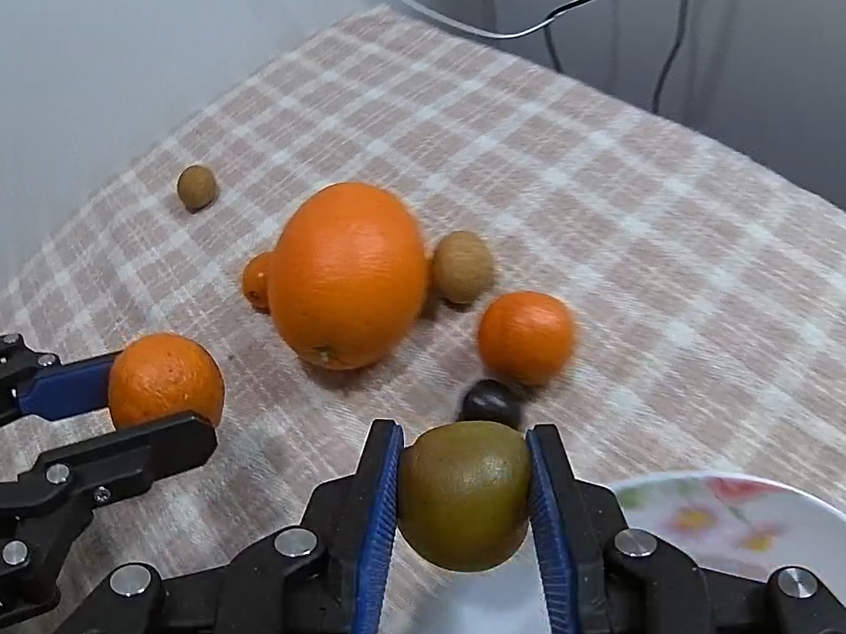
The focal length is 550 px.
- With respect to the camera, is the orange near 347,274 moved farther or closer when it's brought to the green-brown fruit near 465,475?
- Closer.
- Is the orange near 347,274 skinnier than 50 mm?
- Nope.
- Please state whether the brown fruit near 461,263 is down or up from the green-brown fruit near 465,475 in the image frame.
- Up.
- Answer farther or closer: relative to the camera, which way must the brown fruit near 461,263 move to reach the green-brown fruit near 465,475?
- Closer.
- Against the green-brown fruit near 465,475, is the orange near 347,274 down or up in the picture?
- Up.
